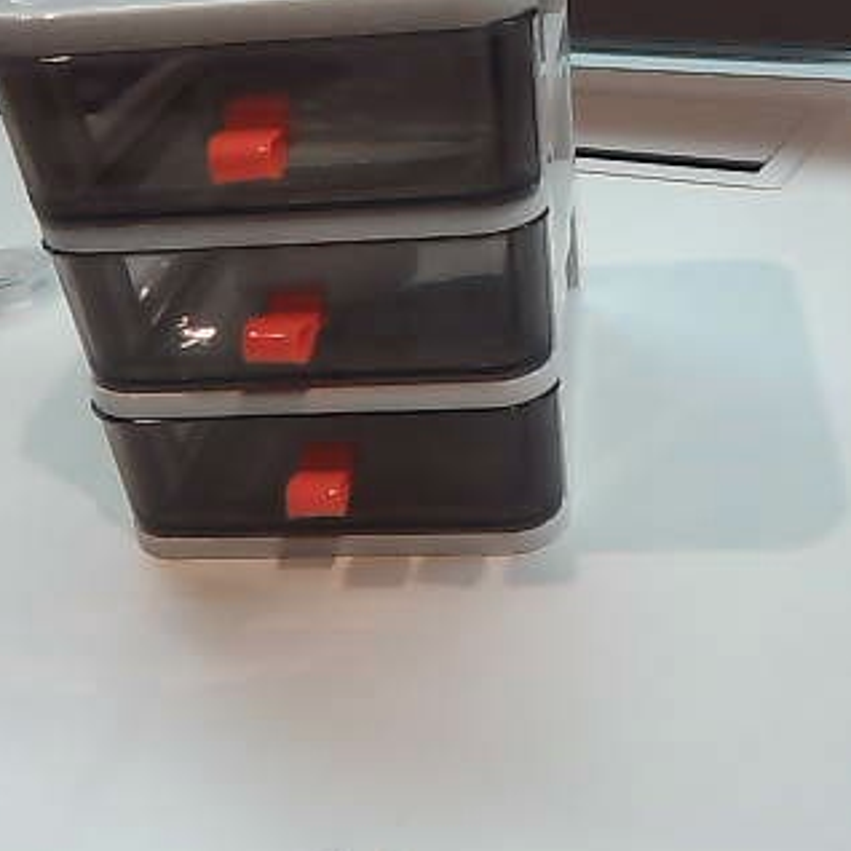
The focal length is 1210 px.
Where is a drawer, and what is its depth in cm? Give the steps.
Pixel: (373, 469)
Edges: (125, 482), (560, 458)
Span in pixels = √((560 − 125)² + (482 − 458)²) = 436 px
True span ≈ 12.4 cm
Distance from the camera = focal length × true span / span in pixels = 1210 × 12.4 / 436 = 34.4 cm
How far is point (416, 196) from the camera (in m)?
0.29
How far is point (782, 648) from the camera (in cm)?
30.7
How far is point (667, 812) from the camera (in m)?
0.27
